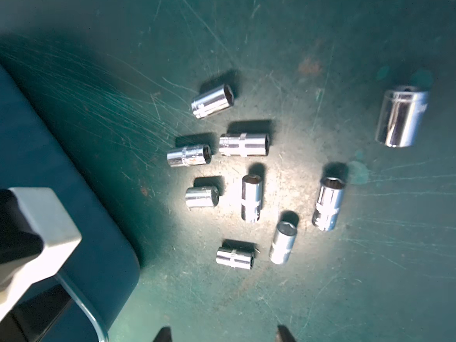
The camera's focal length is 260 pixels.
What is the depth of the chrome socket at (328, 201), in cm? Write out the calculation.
True size ≈ 2.7 cm
Edges: (322, 229), (334, 177)
Size in the image = √((334 − 322)² + (229 − 177)²) = 53 px
Distance = focal length × true size ÷ size in the image = 260 × 2.7 ÷ 53 = 13.2 cm
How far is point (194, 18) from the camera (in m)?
0.127
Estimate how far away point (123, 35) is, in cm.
14.4
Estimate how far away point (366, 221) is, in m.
0.144
